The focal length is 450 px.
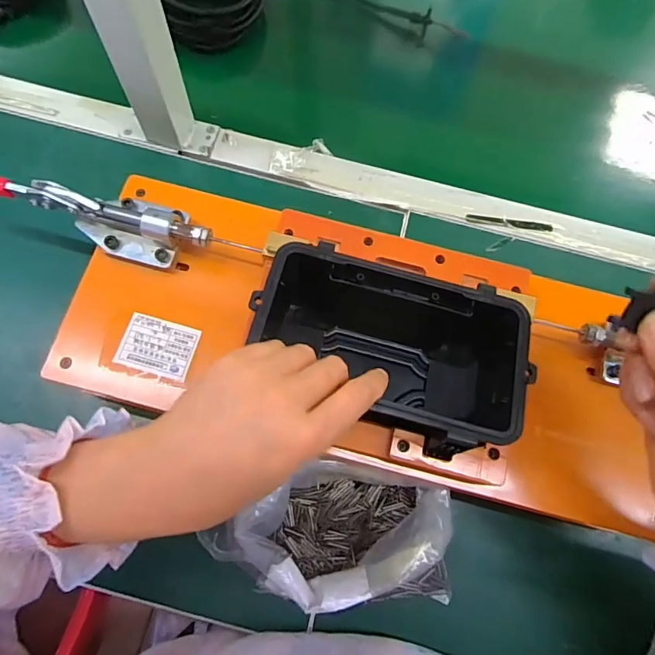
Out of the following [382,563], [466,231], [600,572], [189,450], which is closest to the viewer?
[189,450]

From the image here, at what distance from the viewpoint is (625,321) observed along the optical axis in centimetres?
23.0

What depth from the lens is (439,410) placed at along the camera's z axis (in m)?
0.349

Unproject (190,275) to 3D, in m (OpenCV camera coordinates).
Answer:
(-0.109, -0.041, 0.360)

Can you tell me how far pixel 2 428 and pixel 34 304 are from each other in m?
0.212

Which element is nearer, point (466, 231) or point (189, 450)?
point (189, 450)

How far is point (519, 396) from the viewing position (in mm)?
282

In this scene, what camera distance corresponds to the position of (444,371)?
1.170ft

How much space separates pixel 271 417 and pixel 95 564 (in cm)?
12.2

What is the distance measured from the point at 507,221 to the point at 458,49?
1352mm

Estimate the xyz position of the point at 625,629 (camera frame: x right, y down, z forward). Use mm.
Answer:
(232, 235, 354)

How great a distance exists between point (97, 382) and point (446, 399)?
26.0 centimetres

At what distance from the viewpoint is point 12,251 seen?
450 mm

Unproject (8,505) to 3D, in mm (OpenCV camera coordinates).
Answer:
(-164, 91, 233)

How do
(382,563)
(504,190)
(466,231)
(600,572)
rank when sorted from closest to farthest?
1. (382,563)
2. (600,572)
3. (466,231)
4. (504,190)

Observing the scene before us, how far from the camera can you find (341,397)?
0.244m

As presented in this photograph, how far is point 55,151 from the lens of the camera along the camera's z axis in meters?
0.466

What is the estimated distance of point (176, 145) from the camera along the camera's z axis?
473mm

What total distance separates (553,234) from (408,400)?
0.845 feet

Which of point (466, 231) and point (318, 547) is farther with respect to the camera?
point (466, 231)

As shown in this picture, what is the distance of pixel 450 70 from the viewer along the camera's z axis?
1588mm

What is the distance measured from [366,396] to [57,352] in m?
0.236

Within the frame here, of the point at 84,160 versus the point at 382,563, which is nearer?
the point at 382,563
